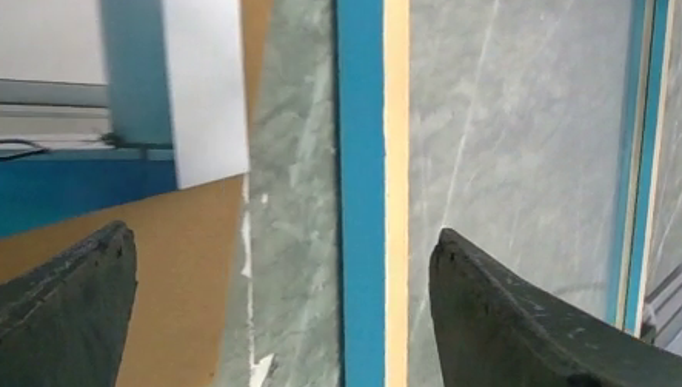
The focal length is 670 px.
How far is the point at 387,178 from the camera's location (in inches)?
9.39

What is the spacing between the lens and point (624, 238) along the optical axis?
20.94 inches

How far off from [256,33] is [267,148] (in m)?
0.040

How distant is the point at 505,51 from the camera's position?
0.336 metres

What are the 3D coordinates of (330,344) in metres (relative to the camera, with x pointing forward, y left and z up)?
(0.271, 0.005, -0.060)

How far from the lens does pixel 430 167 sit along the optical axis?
0.995ft

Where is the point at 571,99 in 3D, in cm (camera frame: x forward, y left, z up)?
(40.7, -14.0, 5.7)

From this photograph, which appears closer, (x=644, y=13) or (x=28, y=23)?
(x=28, y=23)

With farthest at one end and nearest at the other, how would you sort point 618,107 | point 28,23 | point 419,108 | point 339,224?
point 618,107 > point 419,108 > point 339,224 > point 28,23

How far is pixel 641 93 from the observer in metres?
0.501

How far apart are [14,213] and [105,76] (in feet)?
0.136

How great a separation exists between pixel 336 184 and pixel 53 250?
0.375 ft

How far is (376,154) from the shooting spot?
0.779 ft

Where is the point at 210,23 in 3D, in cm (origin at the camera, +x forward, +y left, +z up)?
(19.1, 3.8, 5.0)

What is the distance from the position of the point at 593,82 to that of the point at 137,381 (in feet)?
1.127

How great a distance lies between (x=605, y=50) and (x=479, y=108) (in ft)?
0.523

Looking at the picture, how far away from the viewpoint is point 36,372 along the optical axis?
0.094m

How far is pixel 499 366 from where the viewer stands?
0.324 ft

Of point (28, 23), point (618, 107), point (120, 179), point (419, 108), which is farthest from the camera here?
point (618, 107)

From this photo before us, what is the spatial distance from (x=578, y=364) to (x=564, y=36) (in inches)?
13.42

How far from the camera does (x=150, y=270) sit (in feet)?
0.631

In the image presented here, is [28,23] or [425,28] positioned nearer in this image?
[28,23]

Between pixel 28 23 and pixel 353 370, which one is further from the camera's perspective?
pixel 353 370
